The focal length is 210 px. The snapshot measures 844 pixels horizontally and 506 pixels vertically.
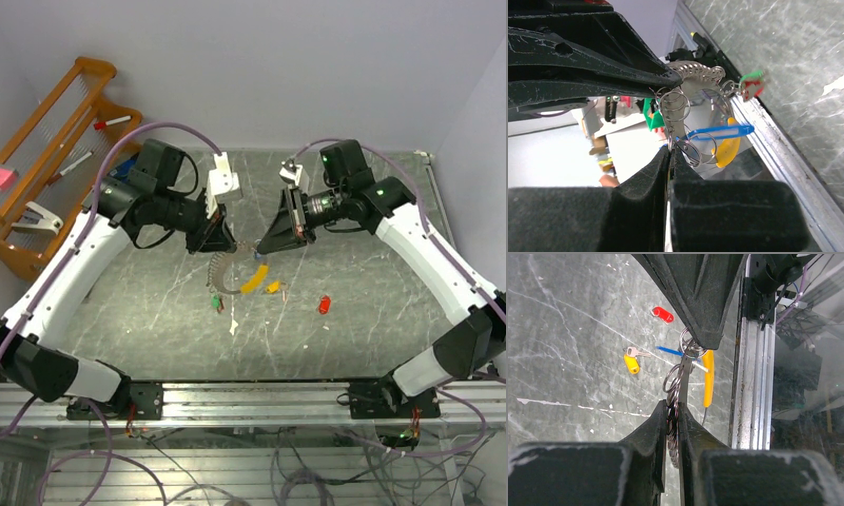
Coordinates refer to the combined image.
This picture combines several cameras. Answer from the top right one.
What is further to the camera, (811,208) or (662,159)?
(811,208)

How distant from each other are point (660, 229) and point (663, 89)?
11.0cm

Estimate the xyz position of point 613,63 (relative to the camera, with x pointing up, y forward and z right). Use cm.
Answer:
(4.0, 13.7, -4.4)

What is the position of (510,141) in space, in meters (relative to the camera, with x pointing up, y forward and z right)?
(-0.242, 2.826, -2.348)

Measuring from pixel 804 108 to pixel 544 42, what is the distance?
0.394m

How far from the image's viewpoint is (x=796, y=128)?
1.288ft

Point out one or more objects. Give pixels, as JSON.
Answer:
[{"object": "blue key tag", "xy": [718, 131]}]

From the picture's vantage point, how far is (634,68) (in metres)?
0.148

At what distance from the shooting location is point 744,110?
50.6cm

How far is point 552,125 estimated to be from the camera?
3.114 metres

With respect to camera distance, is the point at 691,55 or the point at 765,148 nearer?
the point at 765,148

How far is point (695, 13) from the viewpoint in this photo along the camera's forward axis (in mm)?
621

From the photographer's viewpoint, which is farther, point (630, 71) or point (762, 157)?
point (762, 157)

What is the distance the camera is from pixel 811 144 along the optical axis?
370 millimetres

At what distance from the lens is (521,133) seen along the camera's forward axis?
2.975m

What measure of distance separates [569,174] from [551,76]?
2939 mm

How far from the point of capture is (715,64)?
547 mm

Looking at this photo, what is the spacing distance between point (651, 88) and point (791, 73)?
0.325 metres
